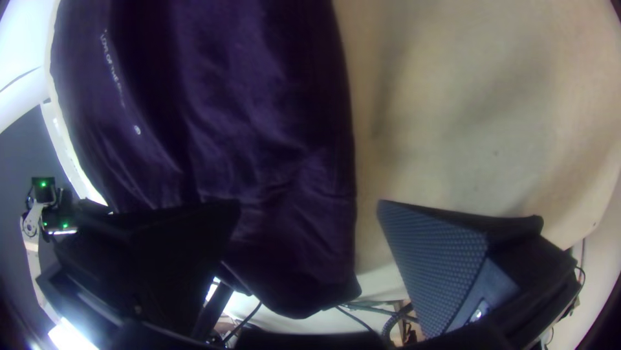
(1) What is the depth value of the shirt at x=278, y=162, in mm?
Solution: Roughly 124mm from the viewpoint.
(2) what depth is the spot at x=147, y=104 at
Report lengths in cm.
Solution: I'd say 13.4cm.
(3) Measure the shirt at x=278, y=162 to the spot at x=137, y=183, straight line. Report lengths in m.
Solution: My estimate is 0.188m.
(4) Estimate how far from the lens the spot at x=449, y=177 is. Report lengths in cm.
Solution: Roughly 12.4cm.
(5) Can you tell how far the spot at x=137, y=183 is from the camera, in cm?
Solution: The spot at x=137, y=183 sits about 18.9cm away.
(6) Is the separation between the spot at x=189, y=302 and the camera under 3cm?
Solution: No
